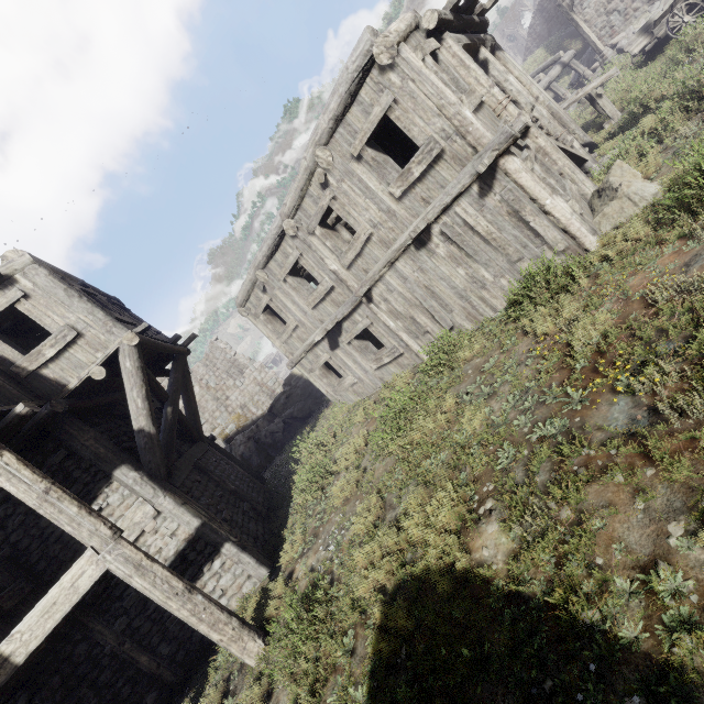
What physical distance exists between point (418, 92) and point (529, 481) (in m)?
6.53

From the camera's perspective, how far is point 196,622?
5570 millimetres

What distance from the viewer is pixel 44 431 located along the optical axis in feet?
24.1

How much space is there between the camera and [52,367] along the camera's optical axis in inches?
297

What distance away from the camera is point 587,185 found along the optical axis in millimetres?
7707

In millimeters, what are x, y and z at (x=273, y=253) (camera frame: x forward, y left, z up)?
(10359, 2315, 2897)

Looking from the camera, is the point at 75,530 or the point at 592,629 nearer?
the point at 592,629

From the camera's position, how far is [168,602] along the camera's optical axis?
18.1 ft

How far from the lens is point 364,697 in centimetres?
362

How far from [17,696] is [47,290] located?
8.04 metres

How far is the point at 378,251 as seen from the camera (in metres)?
8.59

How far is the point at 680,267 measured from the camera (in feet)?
14.8

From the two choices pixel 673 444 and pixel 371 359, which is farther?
pixel 371 359

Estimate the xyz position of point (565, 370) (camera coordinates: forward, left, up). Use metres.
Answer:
(4.86, -2.95, -0.25)

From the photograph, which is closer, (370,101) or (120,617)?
(370,101)

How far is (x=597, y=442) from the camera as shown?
3.64 m

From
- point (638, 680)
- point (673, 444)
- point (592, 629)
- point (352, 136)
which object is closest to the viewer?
point (638, 680)

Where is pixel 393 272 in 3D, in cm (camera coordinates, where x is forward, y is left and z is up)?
(870, -102, 197)

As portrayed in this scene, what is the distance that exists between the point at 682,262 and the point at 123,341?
981 centimetres

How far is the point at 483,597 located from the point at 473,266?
6192 millimetres

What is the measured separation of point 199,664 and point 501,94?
13.4 m

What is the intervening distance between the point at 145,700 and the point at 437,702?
310 inches

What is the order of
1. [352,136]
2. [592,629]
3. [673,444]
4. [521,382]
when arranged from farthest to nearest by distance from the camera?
[352,136], [521,382], [673,444], [592,629]
